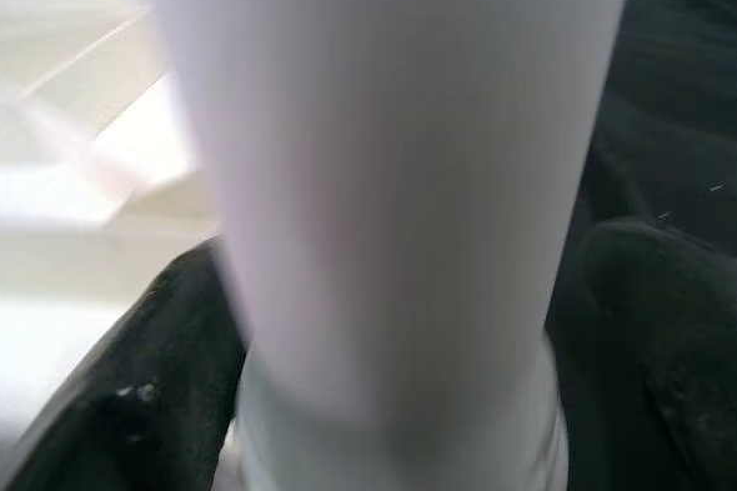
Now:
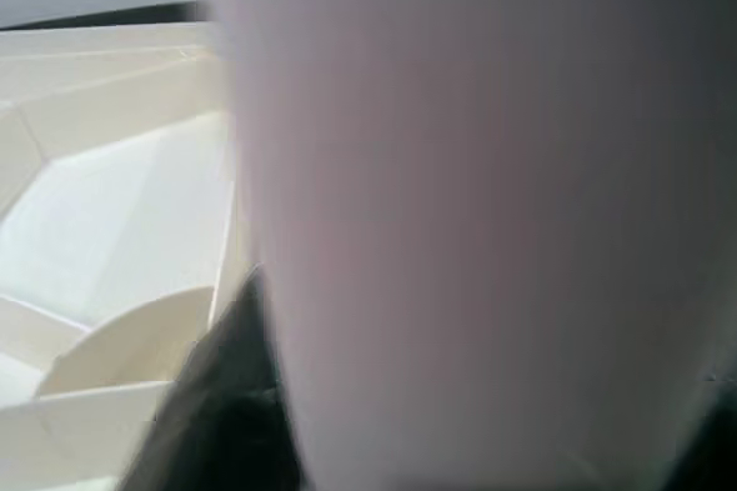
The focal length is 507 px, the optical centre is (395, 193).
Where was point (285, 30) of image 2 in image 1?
out of view
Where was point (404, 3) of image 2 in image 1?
out of view
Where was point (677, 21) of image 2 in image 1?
out of view
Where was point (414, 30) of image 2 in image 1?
out of view
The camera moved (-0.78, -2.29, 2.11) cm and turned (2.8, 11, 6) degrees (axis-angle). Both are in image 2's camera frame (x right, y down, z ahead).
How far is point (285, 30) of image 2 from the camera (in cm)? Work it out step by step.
Match in image 1: out of view, so can't triangulate
Depth by eye ≈ 5.3 cm
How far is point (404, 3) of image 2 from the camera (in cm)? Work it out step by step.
Match in image 1: out of view, so can't triangulate
Depth by eye ≈ 4.7 cm
